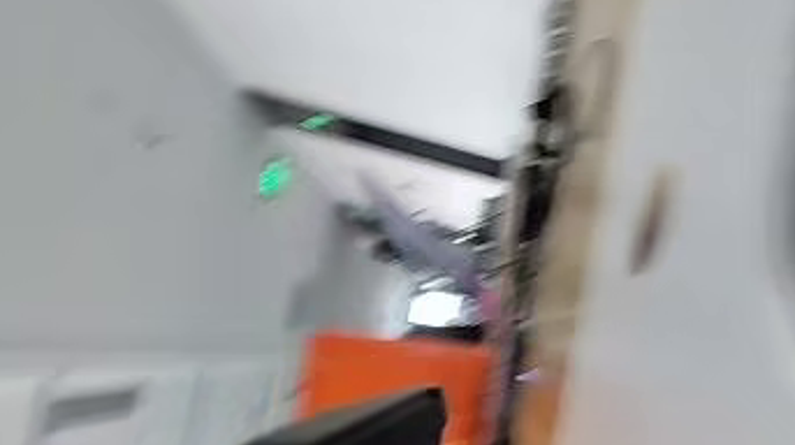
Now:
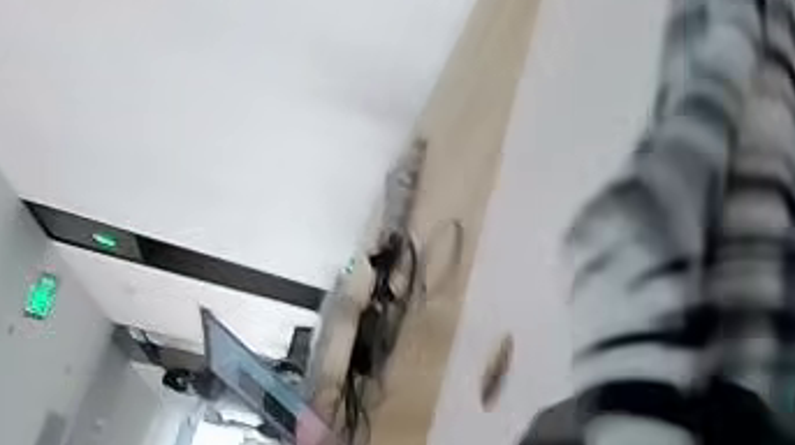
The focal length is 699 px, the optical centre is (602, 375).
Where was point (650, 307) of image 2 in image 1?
moved
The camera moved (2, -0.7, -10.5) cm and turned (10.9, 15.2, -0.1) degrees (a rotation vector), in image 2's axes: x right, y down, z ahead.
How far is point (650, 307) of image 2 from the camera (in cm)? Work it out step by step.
Same point in image 1: it moved, so can't triangulate
Estimated depth: about 7.8 cm
